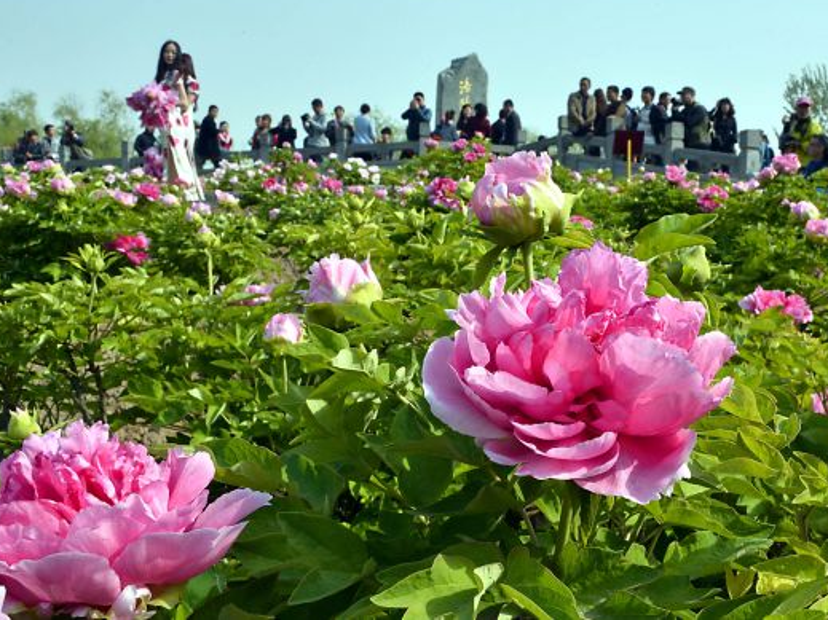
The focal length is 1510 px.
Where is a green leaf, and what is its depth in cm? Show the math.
Pixel: (710, 553)
Edge pixels: (662, 561), (772, 542)
Size in the image = sqrt((772 - 662)**2 + (561 - 542)**2) = 112 px
True size ~ 6.8 cm
Depth = focal length * true size / size in the image = 1510 * 6.8 / 112 = 91.7 cm
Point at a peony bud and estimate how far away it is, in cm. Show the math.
Pixel: (520, 200)
Edge pixels: (473, 195), (571, 206)
Size in the image = sqrt((571 - 473)**2 + (206 - 195)**2) = 99 px
True size ~ 7.4 cm
Depth = focal length * true size / size in the image = 1510 * 7.4 / 99 = 112.9 cm
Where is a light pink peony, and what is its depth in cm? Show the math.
Pixel: (579, 378)
Edge pixels: (426, 359), (726, 391)
Size in the image = sqrt((726 - 426)**2 + (391 - 359)**2) = 302 px
True size ~ 16.8 cm
Depth = focal length * true size / size in the image = 1510 * 16.8 / 302 = 84.0 cm
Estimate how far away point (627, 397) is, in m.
0.831
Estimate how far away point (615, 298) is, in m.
0.887
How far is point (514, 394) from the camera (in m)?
0.826
